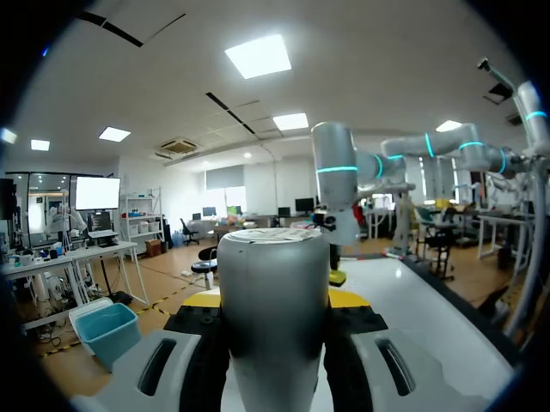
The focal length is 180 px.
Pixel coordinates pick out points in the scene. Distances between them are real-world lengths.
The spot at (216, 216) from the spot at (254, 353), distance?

18.4 feet

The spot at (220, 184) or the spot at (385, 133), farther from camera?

the spot at (220, 184)

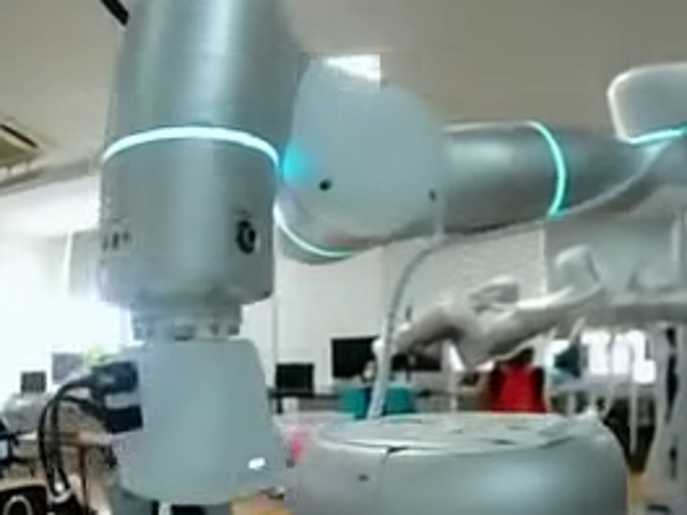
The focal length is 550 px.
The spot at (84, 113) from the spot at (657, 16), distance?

11.3 feet

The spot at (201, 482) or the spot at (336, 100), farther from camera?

the spot at (336, 100)

